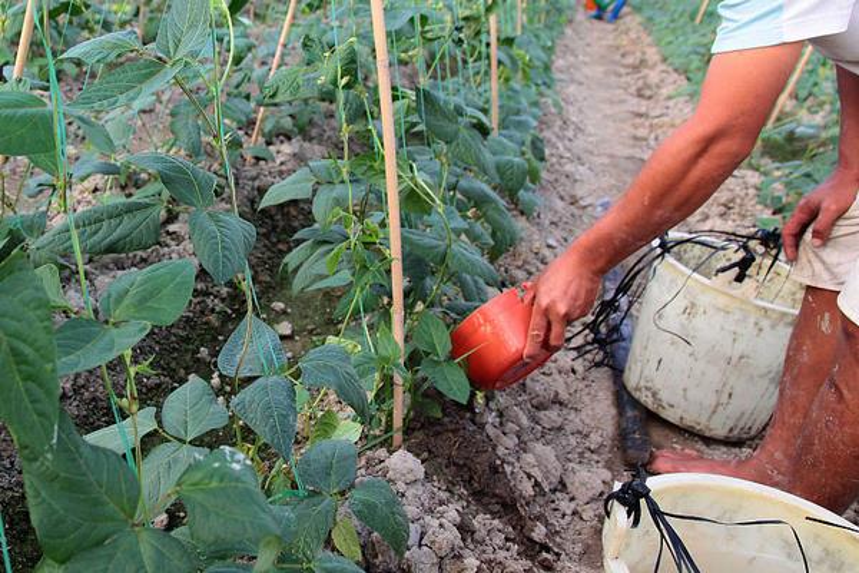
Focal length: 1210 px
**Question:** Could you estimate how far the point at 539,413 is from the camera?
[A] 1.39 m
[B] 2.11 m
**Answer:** B

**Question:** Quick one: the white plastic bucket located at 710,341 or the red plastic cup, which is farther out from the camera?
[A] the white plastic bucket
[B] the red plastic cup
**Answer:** A

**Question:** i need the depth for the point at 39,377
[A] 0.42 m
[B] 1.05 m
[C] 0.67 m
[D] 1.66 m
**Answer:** B

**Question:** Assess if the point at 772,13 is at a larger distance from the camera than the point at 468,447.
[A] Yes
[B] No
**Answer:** B

